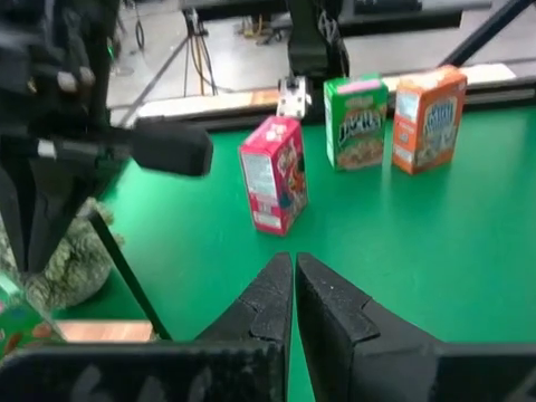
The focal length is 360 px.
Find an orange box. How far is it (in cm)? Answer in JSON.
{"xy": [431, 91], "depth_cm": 42.3}
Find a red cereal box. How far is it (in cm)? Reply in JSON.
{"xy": [273, 149], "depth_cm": 37.4}
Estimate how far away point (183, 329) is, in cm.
36.6
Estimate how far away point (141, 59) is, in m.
3.829
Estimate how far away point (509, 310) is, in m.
0.328
